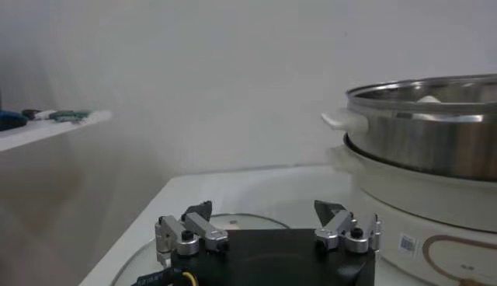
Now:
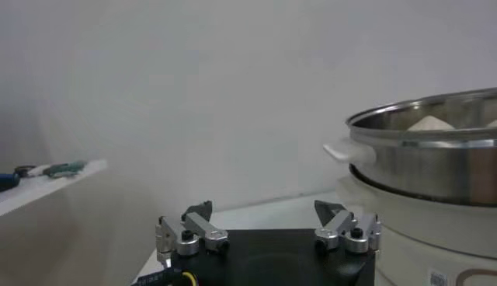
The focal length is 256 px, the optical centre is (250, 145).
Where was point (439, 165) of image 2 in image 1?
[427, 137]
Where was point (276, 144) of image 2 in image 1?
[277, 113]
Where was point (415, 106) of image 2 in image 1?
[417, 86]
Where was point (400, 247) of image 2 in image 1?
[380, 213]
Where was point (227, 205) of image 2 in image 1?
[223, 168]
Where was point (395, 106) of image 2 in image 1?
[396, 85]
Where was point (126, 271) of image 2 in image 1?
[122, 220]
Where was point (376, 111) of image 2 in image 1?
[377, 87]
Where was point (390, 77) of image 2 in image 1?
[400, 57]
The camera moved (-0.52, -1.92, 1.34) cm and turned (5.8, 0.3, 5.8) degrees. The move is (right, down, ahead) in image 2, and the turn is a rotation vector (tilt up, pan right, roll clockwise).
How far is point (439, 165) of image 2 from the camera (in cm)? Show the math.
Match in image 1: (427, 137)
Lens distortion: small
With the camera's turn undone = (427, 137) rotated by (-5.8, -0.3, -5.8) degrees = (424, 145)
Parallax in y = 145 − 165 = -20 px
Pixels from centre = 145 − 145 = 0 px
Depth = (focal length × move down − pixels from centre × move ahead) / parallax = (256 × (-1.92) − 0 × 1.34) / (-20) = (-491.52 − 0) / (-20) = -491.52 / (-20) = 24.6 cm
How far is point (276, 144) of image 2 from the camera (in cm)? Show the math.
Match in image 1: (277, 113)
Lens distortion: small
With the camera's turn undone = (277, 113) rotated by (-5.8, -0.3, -5.8) degrees = (273, 137)
Parallax in y = 137 − 144 = -7 px, too small to triangulate
Depth ≈ 65.5 cm
